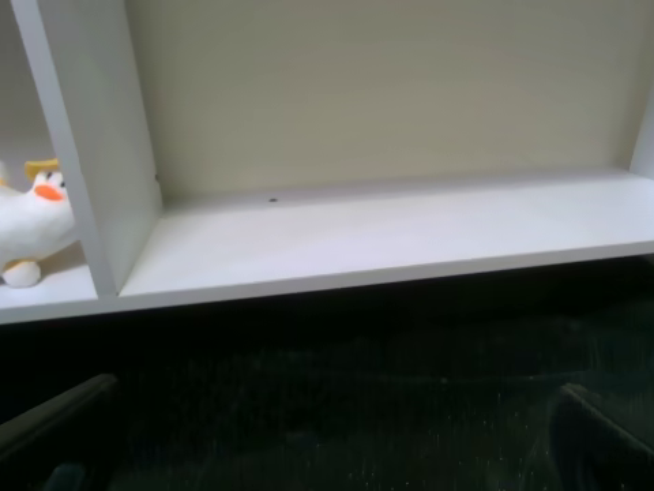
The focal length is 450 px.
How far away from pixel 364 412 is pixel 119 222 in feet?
0.720

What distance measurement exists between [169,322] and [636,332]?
0.425m

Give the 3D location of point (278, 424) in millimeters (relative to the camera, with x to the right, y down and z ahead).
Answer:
(-34, 125, 311)

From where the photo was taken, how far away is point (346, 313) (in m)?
0.427

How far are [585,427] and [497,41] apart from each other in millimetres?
453

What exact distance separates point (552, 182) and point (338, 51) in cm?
26.7

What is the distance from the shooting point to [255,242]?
367 millimetres

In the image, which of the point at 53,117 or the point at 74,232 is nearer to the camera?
the point at 53,117

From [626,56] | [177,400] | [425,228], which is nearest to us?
[177,400]

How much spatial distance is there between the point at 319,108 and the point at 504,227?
0.213 metres

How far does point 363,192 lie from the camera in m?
0.464

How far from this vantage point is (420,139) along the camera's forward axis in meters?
0.480

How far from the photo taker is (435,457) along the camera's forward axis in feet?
0.919

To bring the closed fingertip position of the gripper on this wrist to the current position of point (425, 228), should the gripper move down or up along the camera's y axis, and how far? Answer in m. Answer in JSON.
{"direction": "up", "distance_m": 0.046}

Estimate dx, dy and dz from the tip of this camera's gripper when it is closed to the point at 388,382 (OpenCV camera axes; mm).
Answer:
(45, 74, 243)

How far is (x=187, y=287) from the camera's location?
30.8 centimetres

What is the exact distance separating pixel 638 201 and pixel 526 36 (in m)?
0.199

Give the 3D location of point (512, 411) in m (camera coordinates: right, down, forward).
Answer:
(0.131, 0.117, 0.309)

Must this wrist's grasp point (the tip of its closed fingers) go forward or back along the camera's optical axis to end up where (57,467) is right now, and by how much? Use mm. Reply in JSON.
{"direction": "back", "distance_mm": 24}

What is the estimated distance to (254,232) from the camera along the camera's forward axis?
38.7 cm

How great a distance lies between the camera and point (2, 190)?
305 millimetres

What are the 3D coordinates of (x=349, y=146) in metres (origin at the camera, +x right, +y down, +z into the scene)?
(0.024, -0.104, 0.472)

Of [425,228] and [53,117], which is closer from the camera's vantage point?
[53,117]

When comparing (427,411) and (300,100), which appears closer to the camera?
(427,411)

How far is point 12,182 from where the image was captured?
331mm

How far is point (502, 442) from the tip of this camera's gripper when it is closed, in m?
0.239

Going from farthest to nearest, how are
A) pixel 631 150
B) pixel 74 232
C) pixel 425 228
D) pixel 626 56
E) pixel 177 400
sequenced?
pixel 631 150, pixel 626 56, pixel 425 228, pixel 177 400, pixel 74 232
